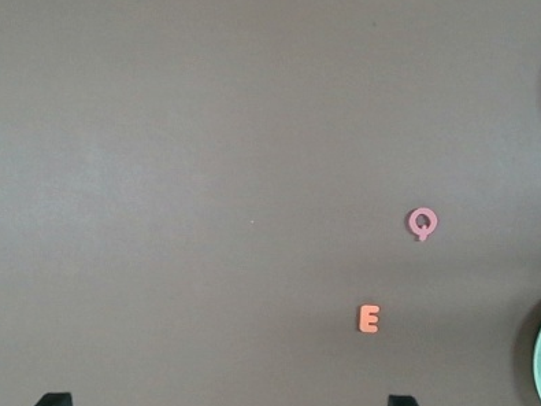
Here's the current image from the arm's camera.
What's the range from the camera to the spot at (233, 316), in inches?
24.7 in

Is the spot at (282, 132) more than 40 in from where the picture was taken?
no

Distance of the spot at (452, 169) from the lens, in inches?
25.2 in

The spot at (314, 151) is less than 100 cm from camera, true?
yes

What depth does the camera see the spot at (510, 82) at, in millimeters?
647 mm

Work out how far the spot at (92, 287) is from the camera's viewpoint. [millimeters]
622 mm

